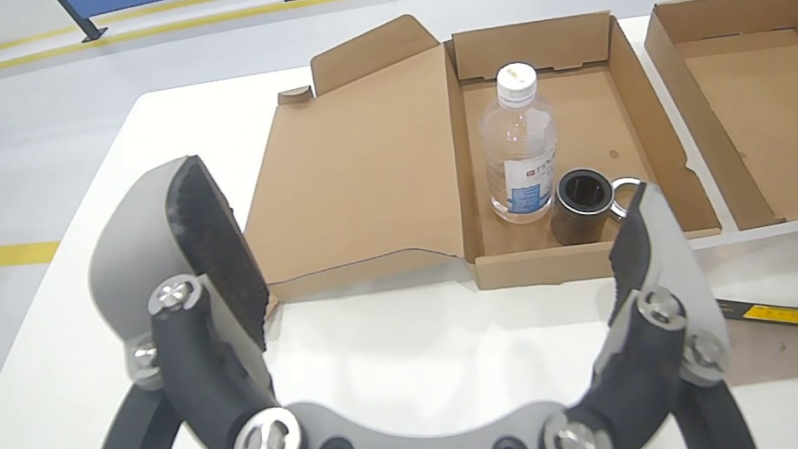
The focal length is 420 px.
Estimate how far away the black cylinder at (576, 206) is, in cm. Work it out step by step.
True span ≈ 4.4 cm
Opposite edges: (554, 203), (606, 212)
Apparent span = √((606 - 554)² + (212 - 203)²) = 53 px
Distance from the camera = focal length × true span / apparent span = 420 × 4.4 / 53 = 34.9 cm
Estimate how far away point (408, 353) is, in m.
0.388
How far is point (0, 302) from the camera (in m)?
1.498
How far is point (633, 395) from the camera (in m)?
0.068
